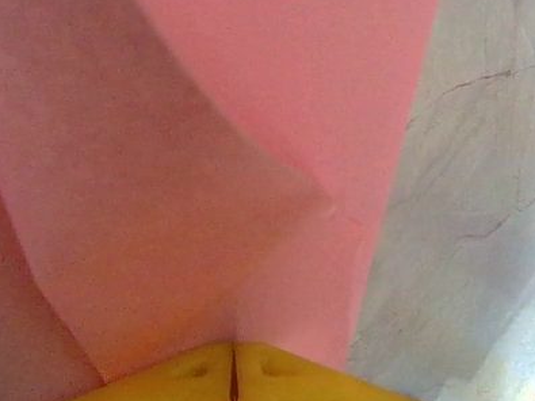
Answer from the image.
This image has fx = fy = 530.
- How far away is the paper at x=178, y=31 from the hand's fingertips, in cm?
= 6.0
